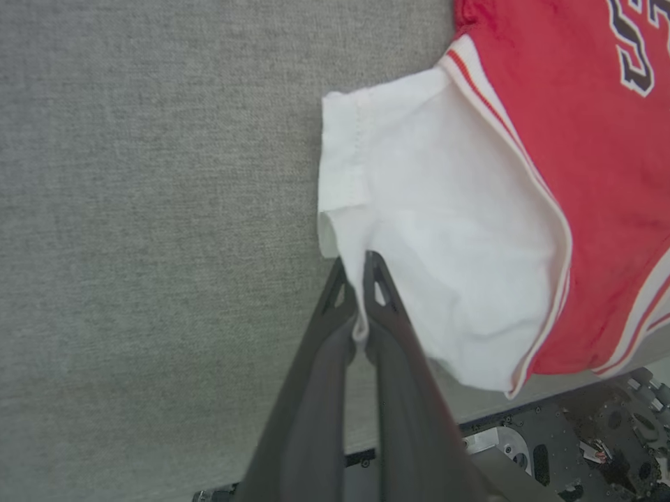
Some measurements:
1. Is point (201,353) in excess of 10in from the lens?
No.
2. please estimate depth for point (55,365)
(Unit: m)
Approximately 0.119m.
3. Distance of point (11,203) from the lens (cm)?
Estimated at 10.8cm.
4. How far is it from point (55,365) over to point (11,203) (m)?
Just about 0.057m.
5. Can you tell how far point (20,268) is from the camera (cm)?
It's roughly 11.2cm from the lens.
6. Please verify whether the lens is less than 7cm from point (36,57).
No.
